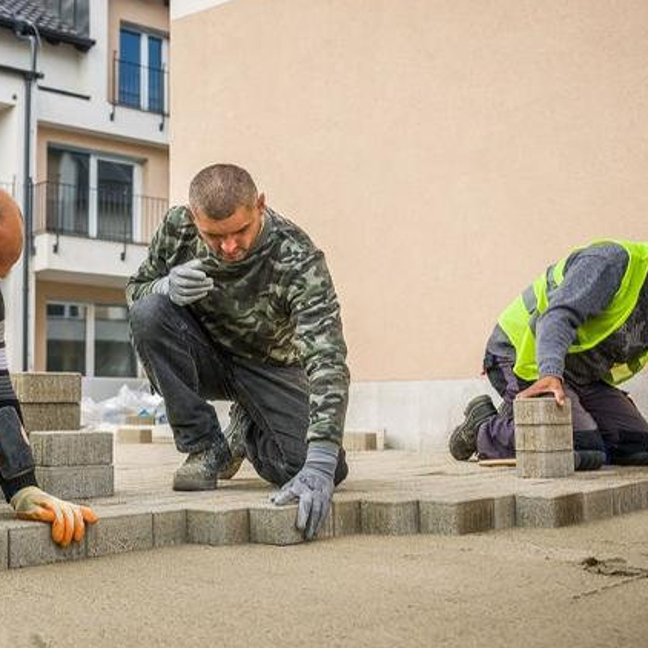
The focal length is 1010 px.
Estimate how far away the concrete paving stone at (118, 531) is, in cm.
266.8
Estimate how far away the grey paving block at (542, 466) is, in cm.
395.5
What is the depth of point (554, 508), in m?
3.15
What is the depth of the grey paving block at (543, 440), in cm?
396.9
